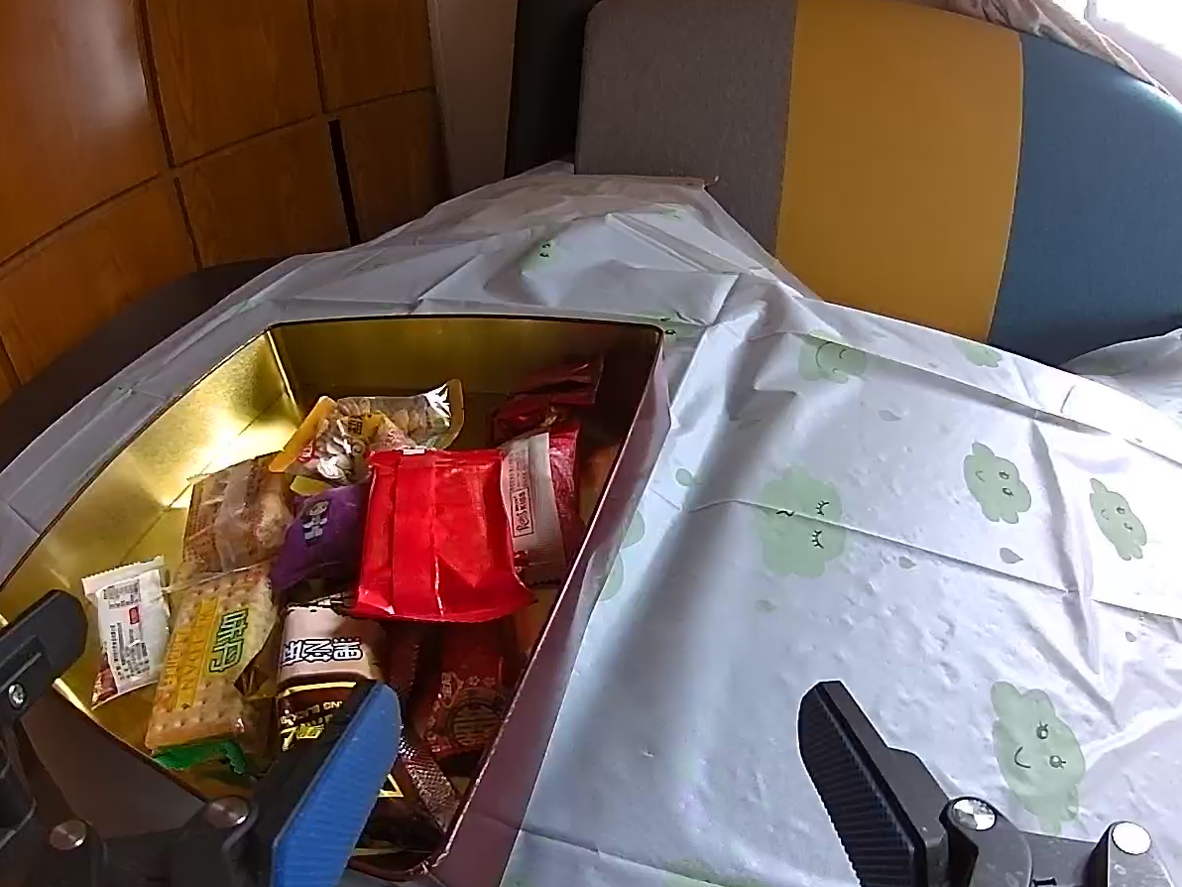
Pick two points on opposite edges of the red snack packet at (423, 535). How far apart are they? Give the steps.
Physical size ~ 5.4 cm
Edges: (364, 535), (511, 535)
Size in the image = 511 - 364 = 147 px
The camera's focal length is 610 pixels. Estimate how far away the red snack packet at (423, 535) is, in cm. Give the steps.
Distance from the camera = focal length * physical size / size in the image = 610 * 5.4 / 147 = 22.4 cm
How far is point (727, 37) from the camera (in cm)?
74.4
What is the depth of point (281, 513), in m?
0.27
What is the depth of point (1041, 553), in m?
0.25
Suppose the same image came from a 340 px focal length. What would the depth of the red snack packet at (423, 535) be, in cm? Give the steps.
Distance from the camera = focal length * physical size / size in the image = 340 * 5.4 / 147 = 12.5 cm
